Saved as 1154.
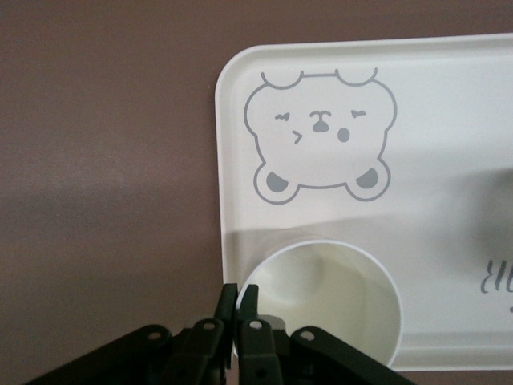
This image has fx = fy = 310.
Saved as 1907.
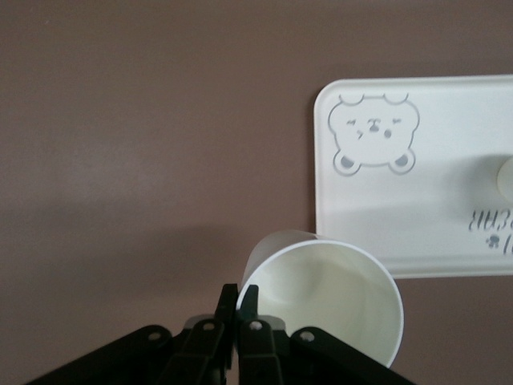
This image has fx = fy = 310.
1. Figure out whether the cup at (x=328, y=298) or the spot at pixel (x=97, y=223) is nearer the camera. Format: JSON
{"estimate": "cup at (x=328, y=298)"}
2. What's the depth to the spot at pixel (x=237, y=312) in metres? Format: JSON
{"estimate_m": 0.133}
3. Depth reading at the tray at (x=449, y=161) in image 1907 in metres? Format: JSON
{"estimate_m": 0.351}
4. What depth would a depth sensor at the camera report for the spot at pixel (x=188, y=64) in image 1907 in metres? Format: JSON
{"estimate_m": 0.346}
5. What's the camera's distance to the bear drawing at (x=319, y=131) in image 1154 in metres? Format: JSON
{"estimate_m": 0.213}
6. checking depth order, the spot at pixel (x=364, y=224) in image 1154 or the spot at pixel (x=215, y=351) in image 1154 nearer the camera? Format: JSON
{"estimate": "spot at pixel (x=215, y=351) in image 1154"}
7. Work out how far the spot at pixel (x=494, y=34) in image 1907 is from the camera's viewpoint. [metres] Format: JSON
{"estimate_m": 0.344}
